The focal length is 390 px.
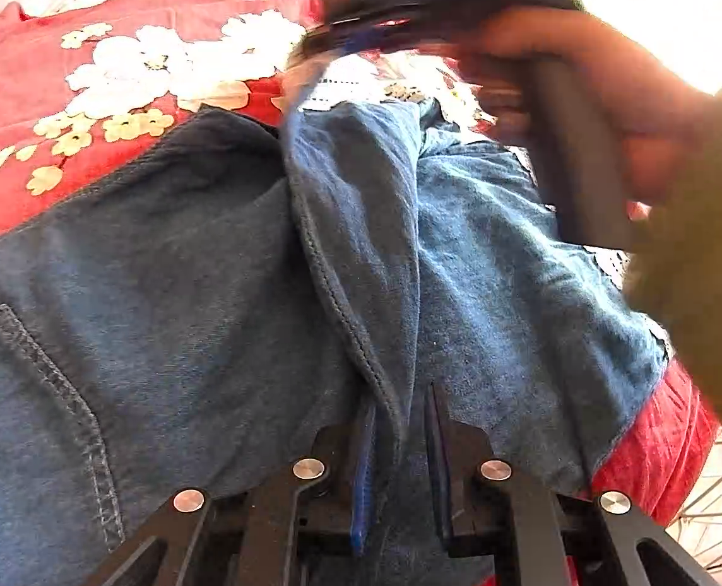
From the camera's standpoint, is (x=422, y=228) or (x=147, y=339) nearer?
(x=147, y=339)

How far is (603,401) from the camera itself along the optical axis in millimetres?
155

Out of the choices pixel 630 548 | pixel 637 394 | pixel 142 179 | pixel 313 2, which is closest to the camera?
pixel 630 548

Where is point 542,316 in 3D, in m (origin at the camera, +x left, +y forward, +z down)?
(-0.089, 0.177, 0.011)

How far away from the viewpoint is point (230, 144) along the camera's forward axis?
15.6 cm

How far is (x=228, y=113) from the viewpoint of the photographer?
15.4cm

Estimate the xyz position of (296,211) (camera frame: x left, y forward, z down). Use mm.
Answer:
(24, 139, -30)

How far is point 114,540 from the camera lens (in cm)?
7.7

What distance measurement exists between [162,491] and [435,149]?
0.232m

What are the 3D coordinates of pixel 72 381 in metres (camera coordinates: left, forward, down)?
(0.088, 0.091, 0.026)

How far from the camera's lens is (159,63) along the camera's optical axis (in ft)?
0.761

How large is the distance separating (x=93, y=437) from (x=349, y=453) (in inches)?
3.09

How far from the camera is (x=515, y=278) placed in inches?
7.33

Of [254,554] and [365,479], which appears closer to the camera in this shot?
[254,554]

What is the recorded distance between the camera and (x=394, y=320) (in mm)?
132

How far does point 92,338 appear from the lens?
10.1 cm

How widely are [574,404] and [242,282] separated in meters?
0.148

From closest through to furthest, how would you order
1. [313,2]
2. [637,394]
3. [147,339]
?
1. [147,339]
2. [637,394]
3. [313,2]

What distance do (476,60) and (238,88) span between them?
165 mm

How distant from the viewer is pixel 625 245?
0.409 feet

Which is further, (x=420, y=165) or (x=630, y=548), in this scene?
(x=420, y=165)

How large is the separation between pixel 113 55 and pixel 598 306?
392 mm

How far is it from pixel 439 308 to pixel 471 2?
0.419 ft
